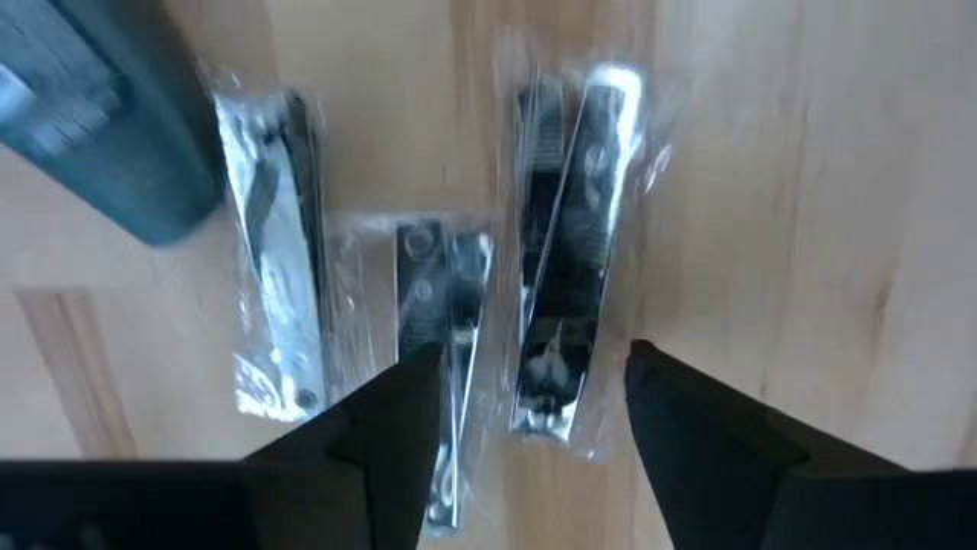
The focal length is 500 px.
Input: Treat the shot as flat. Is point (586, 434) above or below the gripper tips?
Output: below
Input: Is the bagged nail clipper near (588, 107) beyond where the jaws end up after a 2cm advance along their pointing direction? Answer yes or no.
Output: no
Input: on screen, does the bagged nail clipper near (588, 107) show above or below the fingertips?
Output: above
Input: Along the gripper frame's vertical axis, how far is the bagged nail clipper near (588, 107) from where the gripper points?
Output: 5.3cm up
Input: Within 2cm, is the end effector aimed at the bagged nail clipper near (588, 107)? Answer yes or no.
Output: no
